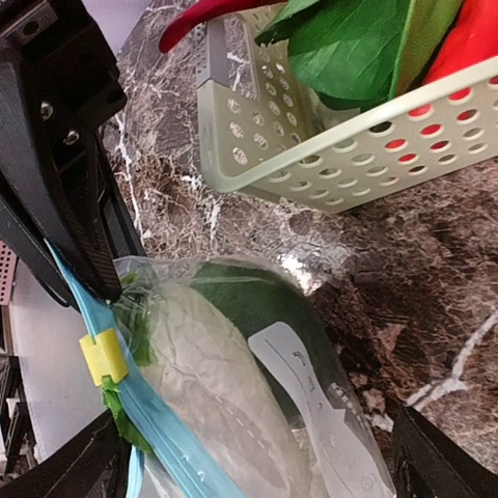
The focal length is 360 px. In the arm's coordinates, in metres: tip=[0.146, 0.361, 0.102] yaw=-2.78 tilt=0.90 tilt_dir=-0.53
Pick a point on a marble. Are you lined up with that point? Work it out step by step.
Marble: pixel (453, 287)
Spot straight below the gripper: (262, 430)
Offset right in the picture ≈ 0.041 m
Offset up in the picture ≈ 0.044 m
Picture right, in the arm's axes = (cos(yaw), sin(yaw)) = (cos(-2.78), sin(-2.78)) = (-0.935, -0.354)
Picture up, in the arm's axes = (-sin(yaw), cos(yaw)) = (0.354, -0.935)
Move = offset right * picture right + offset up * picture up = 0.041 * (-0.935, -0.354) + 0.044 * (0.354, -0.935) = (-0.023, -0.056) m
Target = tip + move = (0.146, 0.361) + (-0.023, -0.056) = (0.123, 0.305) m
Length of the move = sqrt((-0.023)^2 + (-0.056)^2) = 0.061 m
Lined up (within 0.02 m)? 0.061 >= 0.02, so no
